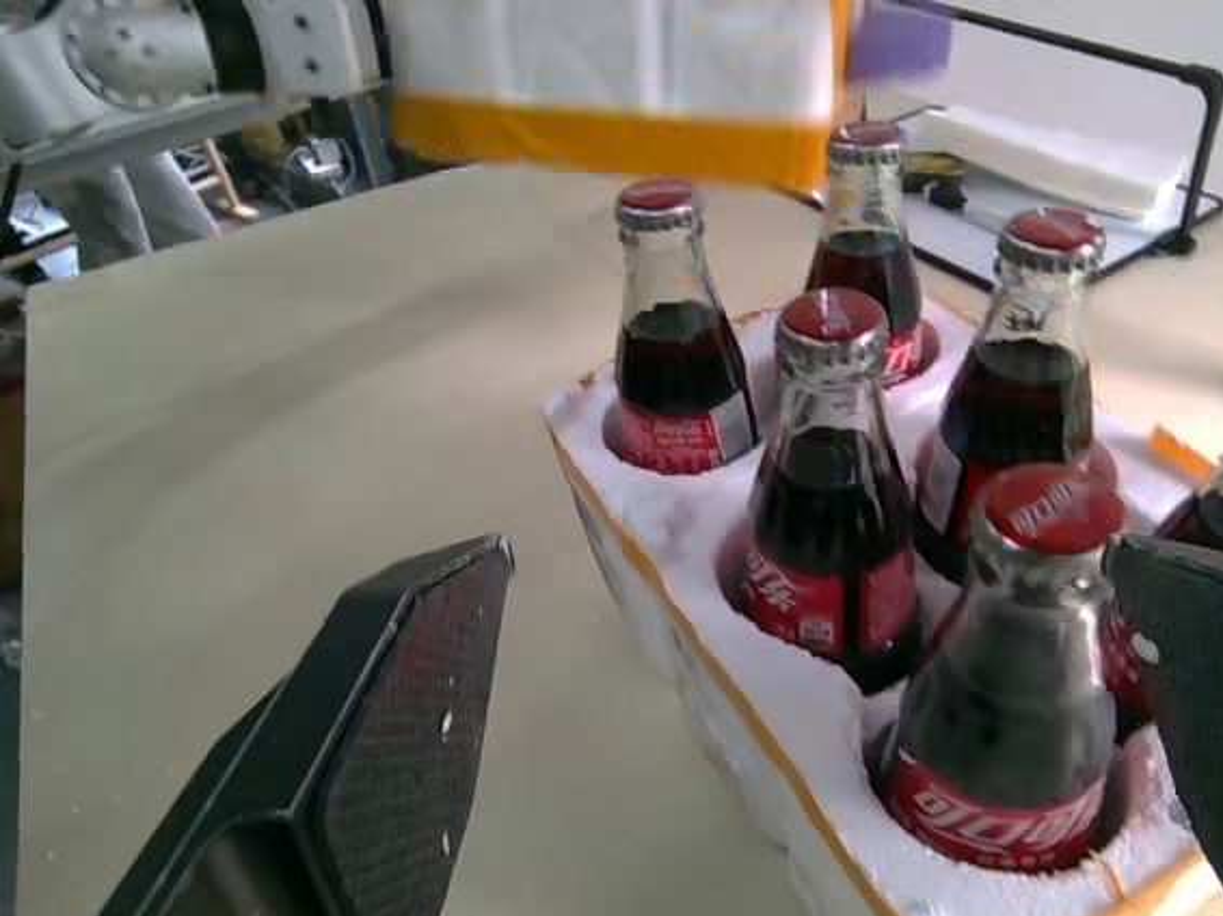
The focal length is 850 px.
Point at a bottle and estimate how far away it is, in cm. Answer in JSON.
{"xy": [828, 567], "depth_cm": 23.6}
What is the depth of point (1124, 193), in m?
0.566
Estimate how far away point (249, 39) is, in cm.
30.2
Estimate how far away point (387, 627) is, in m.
0.071
